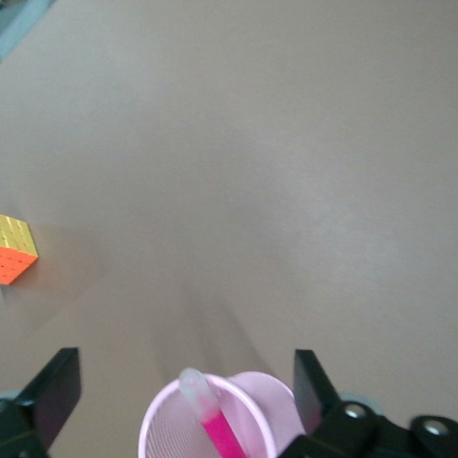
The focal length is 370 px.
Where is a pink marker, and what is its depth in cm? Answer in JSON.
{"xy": [194, 386], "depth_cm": 21.8}
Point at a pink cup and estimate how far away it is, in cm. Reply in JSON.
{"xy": [162, 434], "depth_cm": 24.8}
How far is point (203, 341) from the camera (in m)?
0.331
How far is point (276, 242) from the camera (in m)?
0.324
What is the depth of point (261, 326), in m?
0.311
